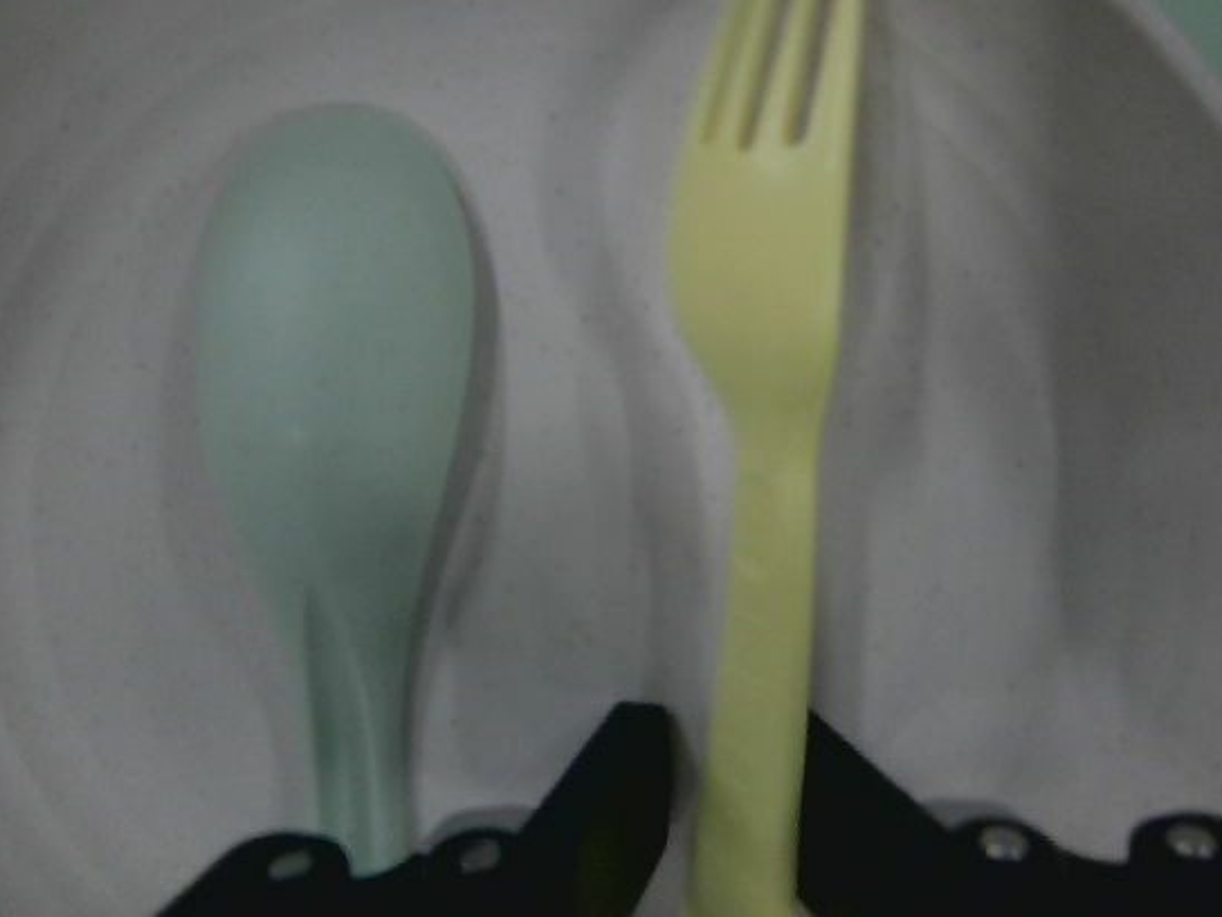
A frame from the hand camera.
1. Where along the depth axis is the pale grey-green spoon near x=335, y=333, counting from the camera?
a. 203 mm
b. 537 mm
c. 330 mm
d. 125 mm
d
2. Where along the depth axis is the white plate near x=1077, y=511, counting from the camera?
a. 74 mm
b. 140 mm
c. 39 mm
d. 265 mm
b
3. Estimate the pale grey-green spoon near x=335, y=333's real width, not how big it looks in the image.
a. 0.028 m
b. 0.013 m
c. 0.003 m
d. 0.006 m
a
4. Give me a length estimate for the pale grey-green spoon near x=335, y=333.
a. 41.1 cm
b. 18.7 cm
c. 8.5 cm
c
